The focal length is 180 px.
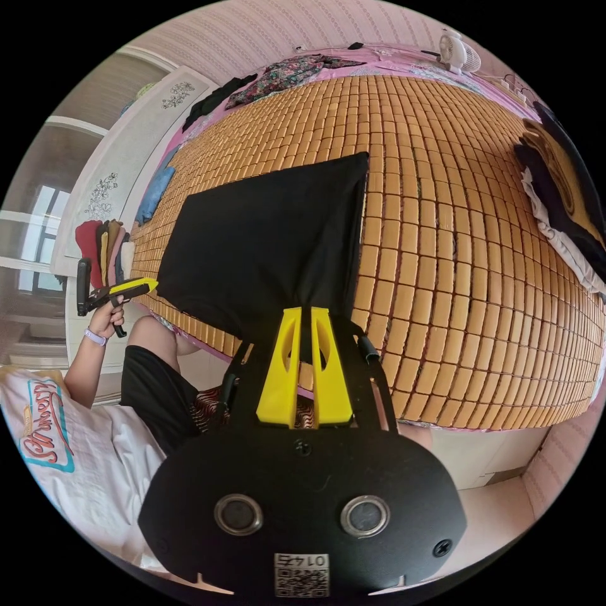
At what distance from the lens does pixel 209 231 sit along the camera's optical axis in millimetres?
305

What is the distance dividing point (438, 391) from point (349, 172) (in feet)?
0.987

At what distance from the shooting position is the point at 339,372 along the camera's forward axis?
0.073 meters

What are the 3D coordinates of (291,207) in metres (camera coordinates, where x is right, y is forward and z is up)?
(-0.017, 0.235, 0.148)

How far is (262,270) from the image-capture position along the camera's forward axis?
0.244 metres

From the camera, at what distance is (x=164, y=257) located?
1.222 ft

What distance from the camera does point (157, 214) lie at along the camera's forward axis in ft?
1.618

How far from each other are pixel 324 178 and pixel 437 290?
21.6 cm

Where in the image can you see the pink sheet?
(391, 60)

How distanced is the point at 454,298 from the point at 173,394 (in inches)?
22.45

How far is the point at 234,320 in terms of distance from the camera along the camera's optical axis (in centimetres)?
26.0

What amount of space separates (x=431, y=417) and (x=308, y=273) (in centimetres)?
23.2

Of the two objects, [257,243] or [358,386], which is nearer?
[358,386]

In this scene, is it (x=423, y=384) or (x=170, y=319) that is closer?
(x=423, y=384)

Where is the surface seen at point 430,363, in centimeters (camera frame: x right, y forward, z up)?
(13.9, 15.8, -6.0)

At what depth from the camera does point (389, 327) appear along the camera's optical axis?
180 millimetres

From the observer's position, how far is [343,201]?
203mm

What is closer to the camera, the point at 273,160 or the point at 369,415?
the point at 369,415
